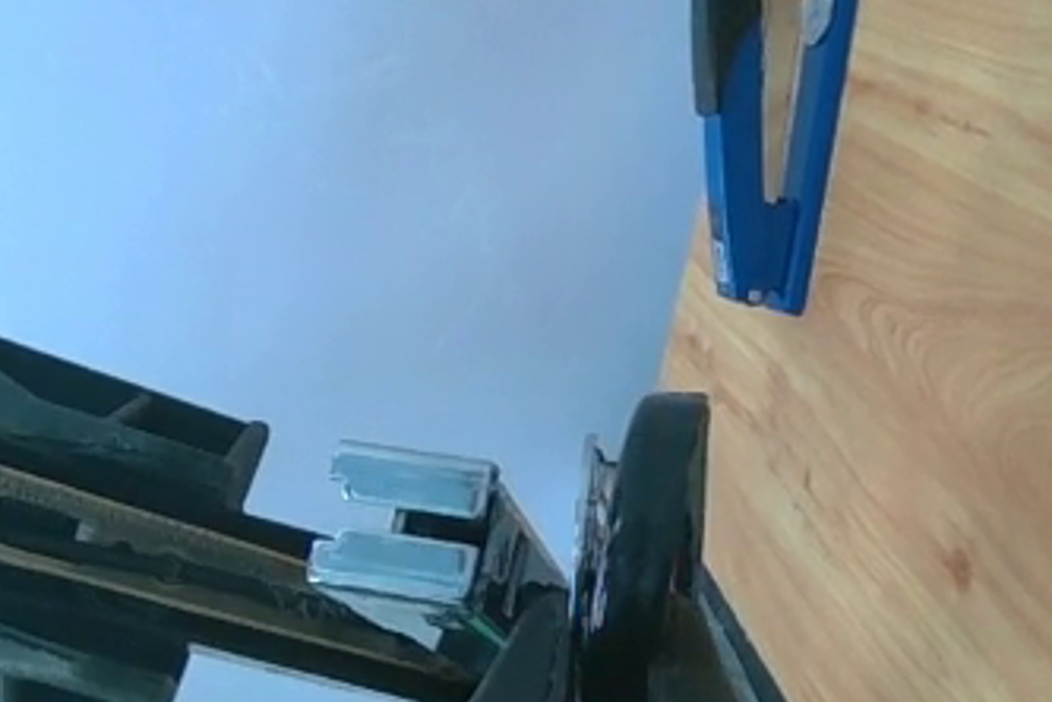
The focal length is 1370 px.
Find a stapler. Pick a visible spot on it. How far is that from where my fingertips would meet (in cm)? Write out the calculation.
Where the fingertips would meet: pixel (627, 620), depth ≈ 14.9 cm
Stapler: pixel (775, 30), depth ≈ 59.0 cm
Ahead = object depth − fingertip depth = 59.0 − 14.9 = 44.1 cm
Right of the fingertips ≈ 4.6 cm
Down from the fingertips ≈ -19.8 cm
Distance = √(ahead² + right² + down²) = √(44.1² + 4.6² + (-19.8)²) = 48.6 cm
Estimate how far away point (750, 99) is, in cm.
58.7
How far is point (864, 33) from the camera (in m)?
0.58
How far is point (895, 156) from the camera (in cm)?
54.2
